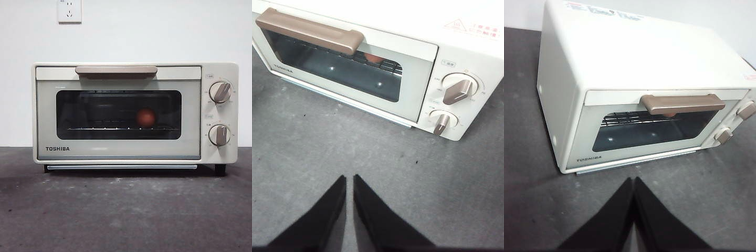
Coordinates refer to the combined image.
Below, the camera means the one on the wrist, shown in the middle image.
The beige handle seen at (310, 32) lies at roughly 26.8 centimeters from the camera.
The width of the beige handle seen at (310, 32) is 2.5 centimeters.
